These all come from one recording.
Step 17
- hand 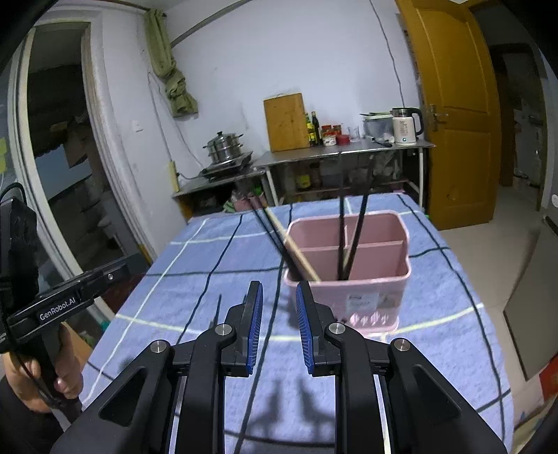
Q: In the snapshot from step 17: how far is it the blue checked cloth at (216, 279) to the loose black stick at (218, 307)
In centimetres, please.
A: 8.4 centimeters.
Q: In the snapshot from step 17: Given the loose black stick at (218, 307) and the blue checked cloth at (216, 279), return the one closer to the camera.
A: The loose black stick.
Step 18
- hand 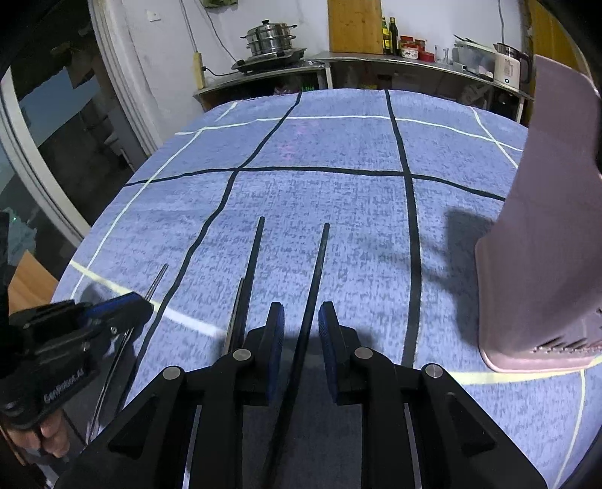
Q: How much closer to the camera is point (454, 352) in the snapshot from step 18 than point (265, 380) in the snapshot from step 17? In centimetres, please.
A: 14.2 centimeters.
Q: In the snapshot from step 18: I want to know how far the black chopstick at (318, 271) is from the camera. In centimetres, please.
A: 14.2 centimeters.
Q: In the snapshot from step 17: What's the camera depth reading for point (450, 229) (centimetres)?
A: 132.7 centimeters.
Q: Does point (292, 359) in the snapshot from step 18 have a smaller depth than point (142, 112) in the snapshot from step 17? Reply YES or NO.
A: YES.
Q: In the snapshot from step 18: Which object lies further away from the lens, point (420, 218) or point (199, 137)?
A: Point (199, 137).
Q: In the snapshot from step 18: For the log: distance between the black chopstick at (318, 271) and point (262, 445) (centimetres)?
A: 10.7 centimeters.
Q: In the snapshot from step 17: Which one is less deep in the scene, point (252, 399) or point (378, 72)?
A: Point (252, 399).
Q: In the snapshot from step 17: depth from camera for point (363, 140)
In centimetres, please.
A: 137.6 centimeters.
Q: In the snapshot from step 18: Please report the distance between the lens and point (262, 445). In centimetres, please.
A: 8.6 centimeters.
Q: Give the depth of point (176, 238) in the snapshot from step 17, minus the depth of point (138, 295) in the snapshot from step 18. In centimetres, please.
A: 54.3 centimeters.
